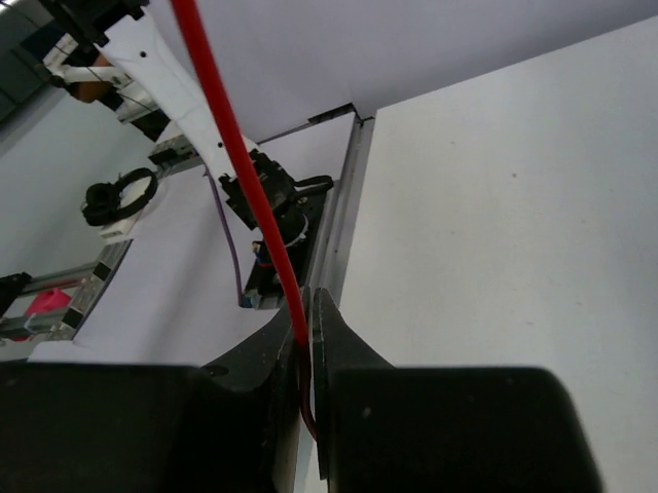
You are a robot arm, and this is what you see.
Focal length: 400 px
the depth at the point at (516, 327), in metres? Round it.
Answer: 0.37 metres
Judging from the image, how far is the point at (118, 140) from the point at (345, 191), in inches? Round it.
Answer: 92 inches
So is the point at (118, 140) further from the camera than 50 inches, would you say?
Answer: yep
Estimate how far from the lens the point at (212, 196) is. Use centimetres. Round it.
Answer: 83 centimetres
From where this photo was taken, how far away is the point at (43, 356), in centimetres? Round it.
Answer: 75 centimetres
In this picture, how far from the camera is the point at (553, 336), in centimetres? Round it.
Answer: 35 centimetres
